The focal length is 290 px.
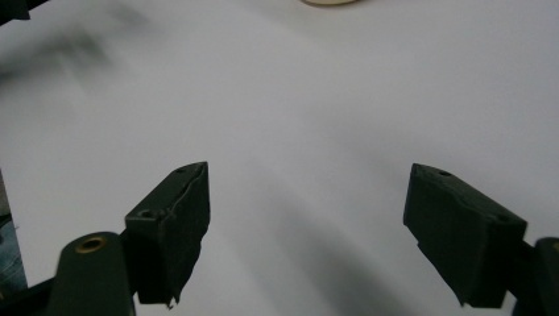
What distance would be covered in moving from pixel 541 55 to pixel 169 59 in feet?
0.932

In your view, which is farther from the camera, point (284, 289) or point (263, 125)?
point (263, 125)

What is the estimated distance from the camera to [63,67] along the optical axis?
1.050 ft

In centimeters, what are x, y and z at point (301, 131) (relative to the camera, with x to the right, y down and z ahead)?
(1.4, -1.7, 18.5)

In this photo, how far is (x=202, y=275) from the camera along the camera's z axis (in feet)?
0.488

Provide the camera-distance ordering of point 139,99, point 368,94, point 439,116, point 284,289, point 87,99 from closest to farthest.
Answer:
point 284,289
point 439,116
point 368,94
point 139,99
point 87,99

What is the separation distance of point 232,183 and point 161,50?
0.189 meters

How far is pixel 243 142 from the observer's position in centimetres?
19.2

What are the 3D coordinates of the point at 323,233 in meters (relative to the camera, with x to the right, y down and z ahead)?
(0.023, 0.038, 0.145)

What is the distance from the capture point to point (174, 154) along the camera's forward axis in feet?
0.664

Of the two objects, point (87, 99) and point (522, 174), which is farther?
point (87, 99)

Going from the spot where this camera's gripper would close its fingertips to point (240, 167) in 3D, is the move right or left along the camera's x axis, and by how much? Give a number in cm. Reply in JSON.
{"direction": "left", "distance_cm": 3.3}

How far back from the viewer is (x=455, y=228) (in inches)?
2.90

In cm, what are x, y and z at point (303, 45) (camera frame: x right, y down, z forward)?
(2.0, -9.2, 23.4)

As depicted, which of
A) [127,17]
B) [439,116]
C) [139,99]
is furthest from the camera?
[127,17]

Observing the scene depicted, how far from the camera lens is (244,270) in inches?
5.70

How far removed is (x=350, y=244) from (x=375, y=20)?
18.2cm

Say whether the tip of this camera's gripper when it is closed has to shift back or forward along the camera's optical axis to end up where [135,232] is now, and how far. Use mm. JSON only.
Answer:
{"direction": "back", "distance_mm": 48}

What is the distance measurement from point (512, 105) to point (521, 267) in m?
0.133

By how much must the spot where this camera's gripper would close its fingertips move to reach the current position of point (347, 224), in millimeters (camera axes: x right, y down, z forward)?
(26, 27, 32)

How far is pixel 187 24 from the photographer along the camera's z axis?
0.996 ft

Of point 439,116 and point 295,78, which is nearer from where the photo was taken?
point 439,116

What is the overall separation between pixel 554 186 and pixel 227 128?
7.14 inches

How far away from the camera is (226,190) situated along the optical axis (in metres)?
0.174

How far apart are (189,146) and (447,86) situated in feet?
0.570

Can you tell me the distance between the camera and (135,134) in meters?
0.225

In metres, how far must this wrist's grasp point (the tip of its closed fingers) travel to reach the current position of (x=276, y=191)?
0.055
